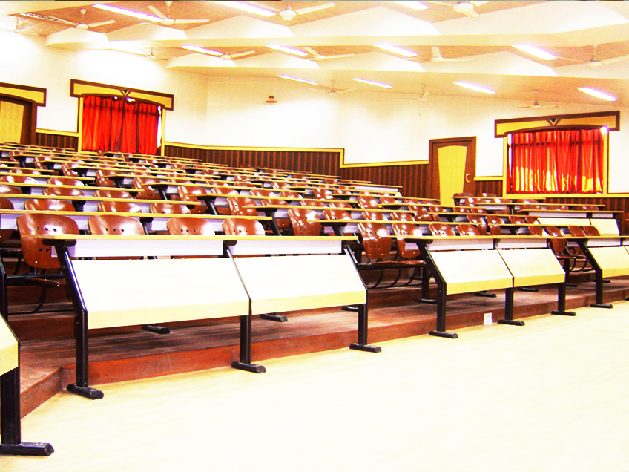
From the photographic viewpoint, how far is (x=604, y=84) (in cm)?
813

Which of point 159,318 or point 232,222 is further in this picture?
point 232,222

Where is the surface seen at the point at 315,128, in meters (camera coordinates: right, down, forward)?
(0.02, -2.29, 12.66)

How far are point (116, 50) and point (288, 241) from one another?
393 inches

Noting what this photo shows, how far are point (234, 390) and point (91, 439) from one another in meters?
0.61

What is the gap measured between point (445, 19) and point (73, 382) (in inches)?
248

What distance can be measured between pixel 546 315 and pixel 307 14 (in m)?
5.09

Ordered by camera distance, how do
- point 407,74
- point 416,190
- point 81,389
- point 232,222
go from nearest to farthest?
point 81,389, point 232,222, point 407,74, point 416,190

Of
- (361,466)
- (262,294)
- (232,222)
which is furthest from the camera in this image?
(232,222)

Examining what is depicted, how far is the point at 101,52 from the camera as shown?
11.3 meters

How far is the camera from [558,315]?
4324mm

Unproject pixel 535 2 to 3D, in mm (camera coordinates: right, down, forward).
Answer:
(2373, -2508, 6402)

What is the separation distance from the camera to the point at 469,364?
2732mm

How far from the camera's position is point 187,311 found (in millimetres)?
2302

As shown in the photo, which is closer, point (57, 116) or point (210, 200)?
point (210, 200)

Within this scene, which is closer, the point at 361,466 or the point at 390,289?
the point at 361,466

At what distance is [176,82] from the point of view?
39.9ft

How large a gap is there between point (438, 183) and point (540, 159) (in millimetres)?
1953

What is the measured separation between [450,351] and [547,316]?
62.3 inches

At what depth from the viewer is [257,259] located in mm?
2664

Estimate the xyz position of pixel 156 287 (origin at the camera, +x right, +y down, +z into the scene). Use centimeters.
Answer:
(-60, 19, 226)

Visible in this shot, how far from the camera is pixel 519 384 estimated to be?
7.86 ft

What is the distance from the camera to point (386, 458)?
162 centimetres
